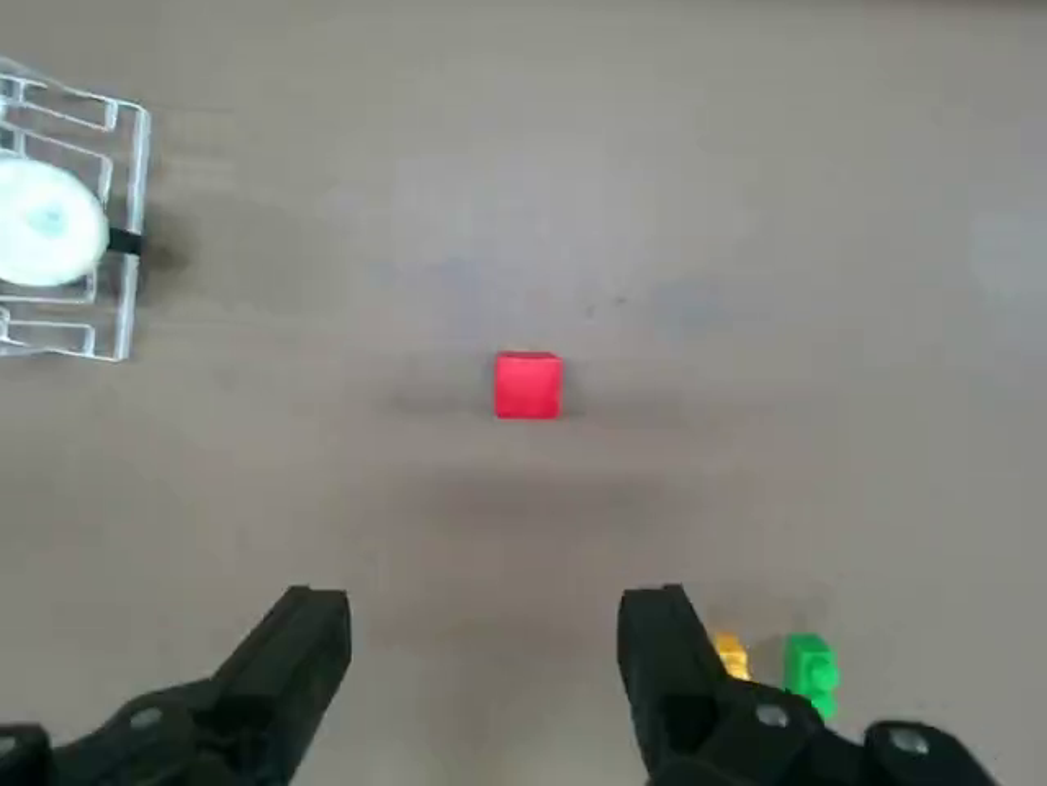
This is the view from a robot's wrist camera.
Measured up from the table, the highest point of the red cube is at 104 mm.
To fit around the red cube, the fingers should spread 51 mm.
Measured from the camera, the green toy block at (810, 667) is 602 mm away.
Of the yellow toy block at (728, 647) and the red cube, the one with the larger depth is the yellow toy block.
